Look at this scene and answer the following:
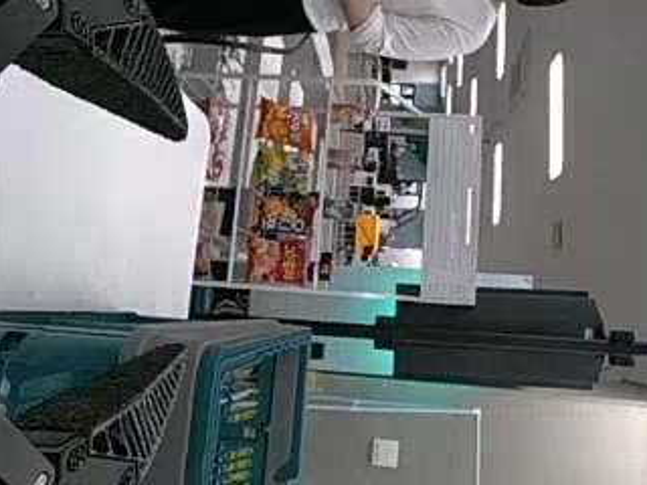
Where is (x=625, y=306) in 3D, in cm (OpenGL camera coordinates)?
(200.7, -42.4, -274.2)

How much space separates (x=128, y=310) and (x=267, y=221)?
3.360 ft

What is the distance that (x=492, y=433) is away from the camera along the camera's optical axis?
206.1 centimetres

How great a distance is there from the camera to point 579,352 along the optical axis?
1.37 m

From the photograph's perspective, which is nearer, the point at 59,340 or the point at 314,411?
the point at 59,340

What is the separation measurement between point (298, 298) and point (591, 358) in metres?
1.39

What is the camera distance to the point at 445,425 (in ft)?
6.88

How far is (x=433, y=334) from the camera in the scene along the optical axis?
144.6 centimetres

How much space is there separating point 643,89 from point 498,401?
2365mm

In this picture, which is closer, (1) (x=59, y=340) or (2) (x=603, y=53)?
(1) (x=59, y=340)

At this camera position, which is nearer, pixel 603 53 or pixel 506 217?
pixel 603 53

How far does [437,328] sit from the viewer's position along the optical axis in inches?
57.79

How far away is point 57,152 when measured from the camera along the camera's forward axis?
0.44 meters

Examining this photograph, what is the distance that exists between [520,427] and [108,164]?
217.6 cm

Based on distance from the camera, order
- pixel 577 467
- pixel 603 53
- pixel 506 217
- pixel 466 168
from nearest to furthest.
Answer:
pixel 466 168, pixel 577 467, pixel 603 53, pixel 506 217

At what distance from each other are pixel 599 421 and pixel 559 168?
109.09 inches

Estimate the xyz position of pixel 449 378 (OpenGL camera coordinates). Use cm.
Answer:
(45.3, -48.8, -153.5)

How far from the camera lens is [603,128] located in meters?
3.29

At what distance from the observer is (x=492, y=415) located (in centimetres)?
207.4

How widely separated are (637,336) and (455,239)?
1896 mm

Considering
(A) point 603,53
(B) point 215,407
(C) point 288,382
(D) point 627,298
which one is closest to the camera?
(B) point 215,407

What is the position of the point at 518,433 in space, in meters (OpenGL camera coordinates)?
(0.943, -0.925, -2.041)

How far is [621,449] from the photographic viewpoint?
1.95 m
